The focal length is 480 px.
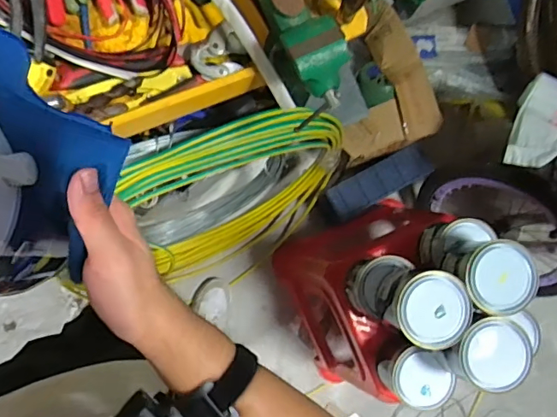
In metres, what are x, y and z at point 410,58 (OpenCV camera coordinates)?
(0.296, -0.336, 1.077)

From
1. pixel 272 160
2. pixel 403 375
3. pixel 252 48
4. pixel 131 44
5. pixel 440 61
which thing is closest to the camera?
pixel 252 48

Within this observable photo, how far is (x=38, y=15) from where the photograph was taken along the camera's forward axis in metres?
0.547

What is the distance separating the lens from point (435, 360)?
2.418ft

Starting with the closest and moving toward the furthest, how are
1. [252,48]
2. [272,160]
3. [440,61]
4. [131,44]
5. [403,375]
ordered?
[252,48]
[131,44]
[403,375]
[272,160]
[440,61]

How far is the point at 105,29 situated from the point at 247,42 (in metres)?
0.187

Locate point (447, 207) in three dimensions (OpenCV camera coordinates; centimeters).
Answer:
(41.1, -0.3, 115.4)

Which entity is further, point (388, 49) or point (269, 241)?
point (269, 241)

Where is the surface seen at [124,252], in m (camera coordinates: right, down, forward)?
(-0.094, 0.027, 0.302)

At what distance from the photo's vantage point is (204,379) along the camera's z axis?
324 mm

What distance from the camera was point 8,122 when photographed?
29.6 cm

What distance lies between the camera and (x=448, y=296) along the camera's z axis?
652 mm

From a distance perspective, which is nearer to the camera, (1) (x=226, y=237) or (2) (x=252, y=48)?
(2) (x=252, y=48)

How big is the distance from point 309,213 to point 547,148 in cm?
60.7

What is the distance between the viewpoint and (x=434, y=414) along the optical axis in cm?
124.4

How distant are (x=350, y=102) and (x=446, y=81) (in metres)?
0.294

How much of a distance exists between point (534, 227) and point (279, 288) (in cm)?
66.1

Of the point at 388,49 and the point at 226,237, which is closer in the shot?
the point at 388,49

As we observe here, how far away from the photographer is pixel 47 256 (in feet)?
1.219

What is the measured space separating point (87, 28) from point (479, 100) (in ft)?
3.189

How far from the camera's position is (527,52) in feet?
3.457

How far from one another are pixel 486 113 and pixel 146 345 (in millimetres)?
1143

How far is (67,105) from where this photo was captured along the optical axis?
23.22 inches
